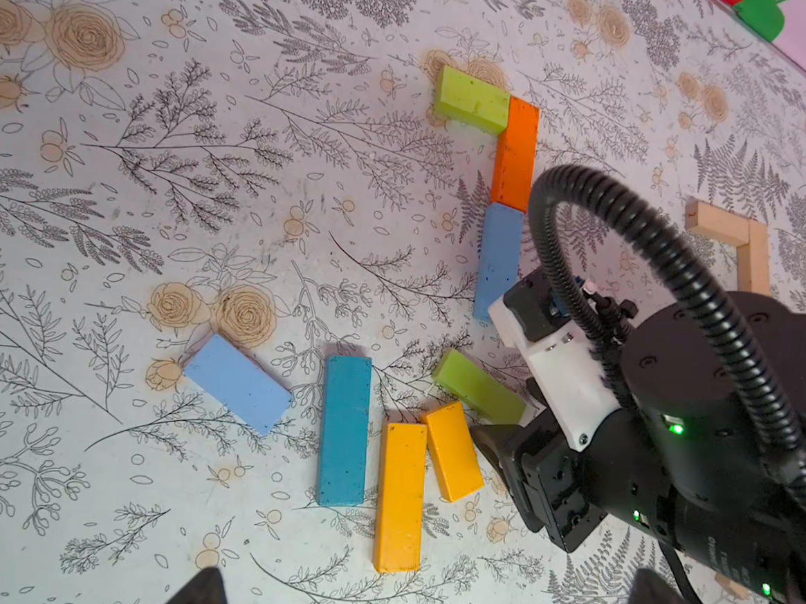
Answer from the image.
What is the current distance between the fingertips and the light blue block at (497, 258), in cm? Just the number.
28.4

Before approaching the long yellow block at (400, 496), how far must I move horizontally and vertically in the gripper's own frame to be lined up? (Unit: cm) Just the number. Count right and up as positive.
[-2.1, -14.8]

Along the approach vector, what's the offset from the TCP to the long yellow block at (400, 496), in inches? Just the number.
6.5

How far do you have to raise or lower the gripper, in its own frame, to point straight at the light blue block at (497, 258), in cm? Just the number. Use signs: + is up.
-3.2

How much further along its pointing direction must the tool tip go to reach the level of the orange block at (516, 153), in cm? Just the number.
32.9

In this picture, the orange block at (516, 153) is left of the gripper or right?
right

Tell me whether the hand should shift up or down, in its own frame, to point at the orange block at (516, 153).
up

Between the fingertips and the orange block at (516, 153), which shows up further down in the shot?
the fingertips

